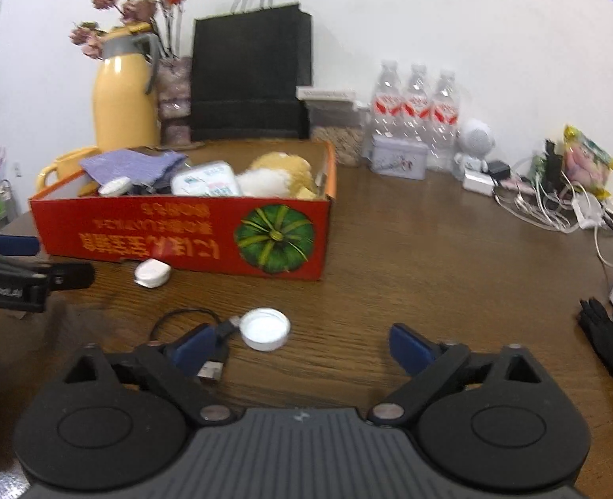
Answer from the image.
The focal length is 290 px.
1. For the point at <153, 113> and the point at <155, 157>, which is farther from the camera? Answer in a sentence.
Between the point at <153, 113> and the point at <155, 157>, the more distant from the lens is the point at <153, 113>.
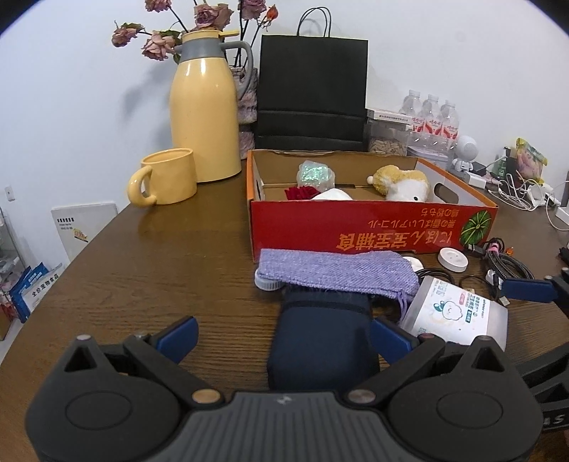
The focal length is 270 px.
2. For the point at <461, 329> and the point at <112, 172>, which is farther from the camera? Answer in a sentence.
Between the point at <461, 329> and the point at <112, 172>, the more distant from the lens is the point at <112, 172>.
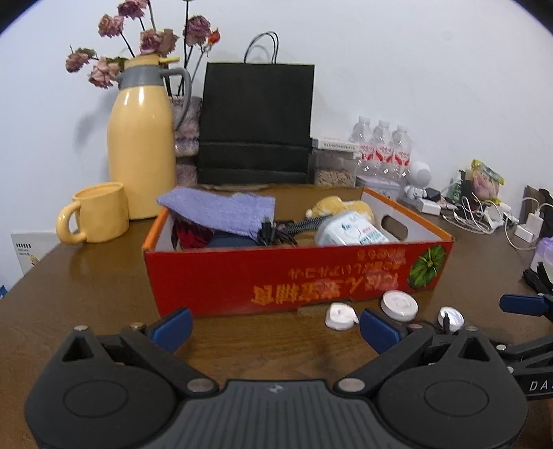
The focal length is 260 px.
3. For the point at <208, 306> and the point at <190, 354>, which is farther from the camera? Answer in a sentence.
Between the point at <208, 306> and the point at <190, 354>, the more distant from the lens is the point at <208, 306>.
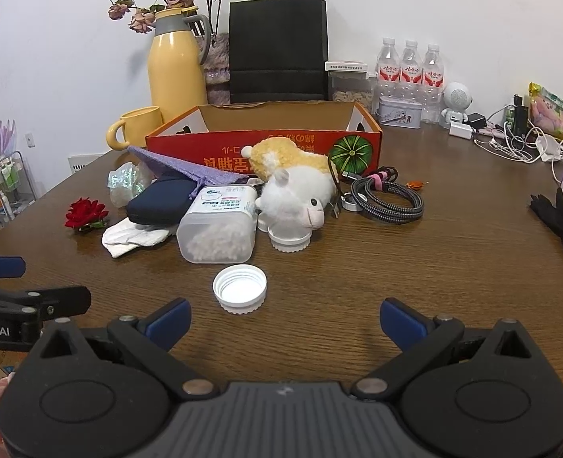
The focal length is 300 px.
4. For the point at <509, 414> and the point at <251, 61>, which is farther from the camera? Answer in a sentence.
Between the point at <509, 414> and the point at <251, 61>, the more distant from the lens is the point at <251, 61>.
